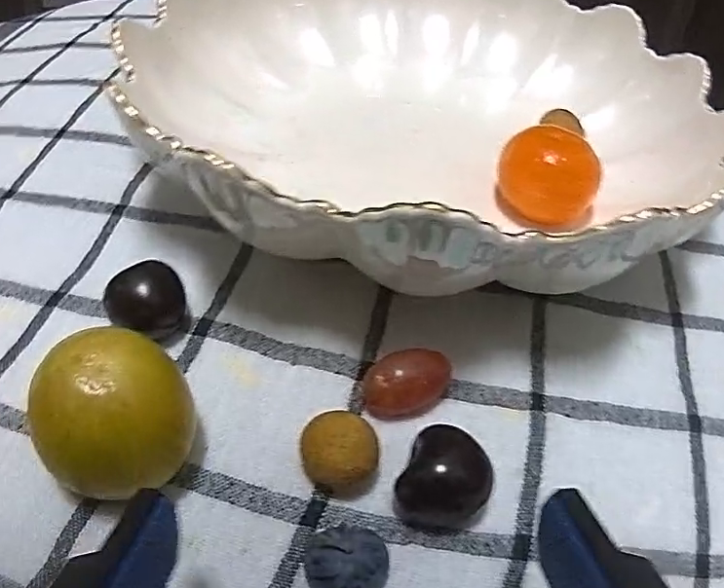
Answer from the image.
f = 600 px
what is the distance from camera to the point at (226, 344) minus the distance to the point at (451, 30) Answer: -5.7 inches
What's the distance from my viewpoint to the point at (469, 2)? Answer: 13.6 inches
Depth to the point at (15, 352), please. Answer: 7.4 inches
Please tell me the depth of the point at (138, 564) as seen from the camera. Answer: 3.4 inches
